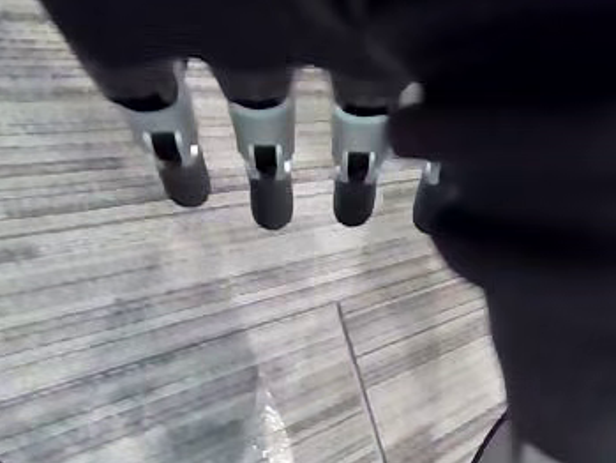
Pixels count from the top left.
the point at (85, 154) depth (from camera) = 50.5cm
measured depth of the point at (392, 232) = 69.6cm
camera range to the point at (276, 338) = 56.5cm
depth reading for the point at (438, 43) = 6.1cm
